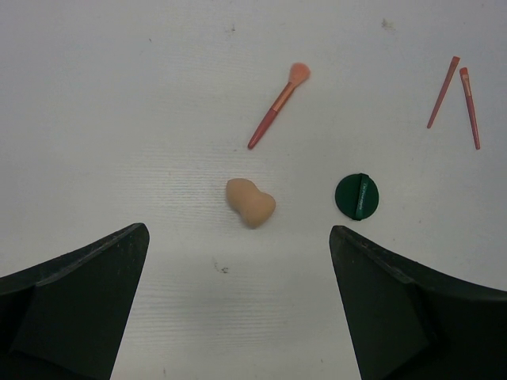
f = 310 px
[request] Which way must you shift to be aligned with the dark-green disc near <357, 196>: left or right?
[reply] right
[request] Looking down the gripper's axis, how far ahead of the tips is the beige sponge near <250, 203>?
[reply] ~10.7cm
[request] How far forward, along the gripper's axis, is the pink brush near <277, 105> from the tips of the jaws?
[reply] ~21.4cm
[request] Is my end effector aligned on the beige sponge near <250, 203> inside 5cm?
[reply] no
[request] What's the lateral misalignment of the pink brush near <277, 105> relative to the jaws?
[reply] 3.5cm right
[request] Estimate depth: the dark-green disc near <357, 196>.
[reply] ~34.5cm
